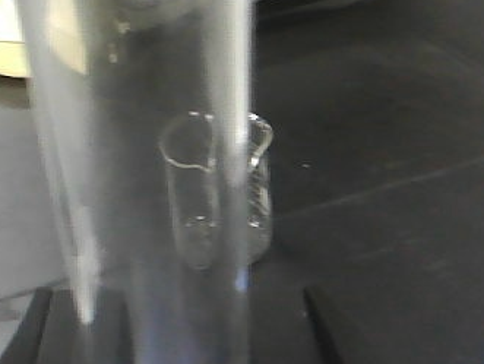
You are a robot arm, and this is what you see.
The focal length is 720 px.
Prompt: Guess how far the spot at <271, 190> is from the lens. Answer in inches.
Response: Approximately 24.8 in.

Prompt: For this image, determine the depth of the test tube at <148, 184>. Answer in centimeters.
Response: Roughly 8.5 cm from the viewpoint.

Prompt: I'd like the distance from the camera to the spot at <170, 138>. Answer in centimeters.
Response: Estimated at 8.3 cm.

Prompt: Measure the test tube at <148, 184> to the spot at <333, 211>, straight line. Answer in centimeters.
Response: About 52.8 cm.

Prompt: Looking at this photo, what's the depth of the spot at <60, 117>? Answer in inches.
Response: Close to 3.1 in.

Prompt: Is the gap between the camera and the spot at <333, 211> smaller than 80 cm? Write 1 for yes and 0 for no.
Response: 1

